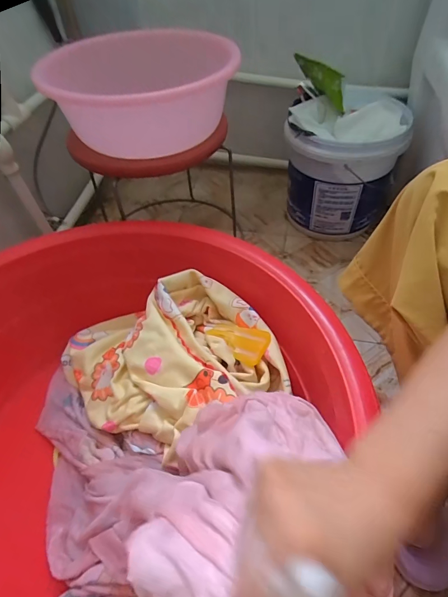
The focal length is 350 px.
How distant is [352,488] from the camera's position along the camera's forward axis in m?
0.22

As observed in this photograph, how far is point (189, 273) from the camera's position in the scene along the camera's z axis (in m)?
0.59

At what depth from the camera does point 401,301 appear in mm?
335

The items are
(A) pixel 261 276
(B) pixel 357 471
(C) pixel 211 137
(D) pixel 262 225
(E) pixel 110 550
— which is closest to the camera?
(B) pixel 357 471

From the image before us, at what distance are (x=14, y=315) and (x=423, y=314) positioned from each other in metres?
0.63

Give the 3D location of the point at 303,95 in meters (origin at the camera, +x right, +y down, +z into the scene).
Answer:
(0.176, -0.452, 0.781)

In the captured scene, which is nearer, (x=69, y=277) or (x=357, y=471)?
(x=357, y=471)

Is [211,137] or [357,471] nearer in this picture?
[357,471]

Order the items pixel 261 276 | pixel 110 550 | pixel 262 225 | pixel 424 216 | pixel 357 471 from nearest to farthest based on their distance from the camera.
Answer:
pixel 357 471 → pixel 424 216 → pixel 110 550 → pixel 261 276 → pixel 262 225

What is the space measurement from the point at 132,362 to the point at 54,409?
0.608ft

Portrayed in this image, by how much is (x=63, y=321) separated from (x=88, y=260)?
133 millimetres

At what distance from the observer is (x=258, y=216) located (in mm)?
972

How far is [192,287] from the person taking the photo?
604 millimetres

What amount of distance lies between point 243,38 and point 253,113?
0.18 m

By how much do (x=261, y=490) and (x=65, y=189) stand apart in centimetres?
85.6

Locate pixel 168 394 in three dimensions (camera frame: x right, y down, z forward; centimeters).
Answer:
(-7.6, 13.3, 48.9)

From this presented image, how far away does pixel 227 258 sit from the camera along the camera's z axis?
0.58 m

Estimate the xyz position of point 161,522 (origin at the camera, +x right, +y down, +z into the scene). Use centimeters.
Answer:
(-4.5, 16.0, 25.3)

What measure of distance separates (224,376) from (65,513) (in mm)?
303

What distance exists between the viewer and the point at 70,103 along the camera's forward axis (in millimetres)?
503

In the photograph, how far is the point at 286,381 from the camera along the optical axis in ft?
1.61

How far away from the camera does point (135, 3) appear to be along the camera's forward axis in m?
0.80

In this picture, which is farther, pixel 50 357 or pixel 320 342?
pixel 50 357
